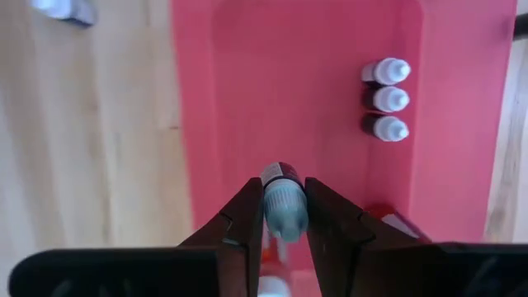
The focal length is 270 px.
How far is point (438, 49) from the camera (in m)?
0.210
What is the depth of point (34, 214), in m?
0.230
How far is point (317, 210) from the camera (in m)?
0.089
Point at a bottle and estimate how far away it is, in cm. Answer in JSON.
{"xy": [385, 73], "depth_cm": 17.6}
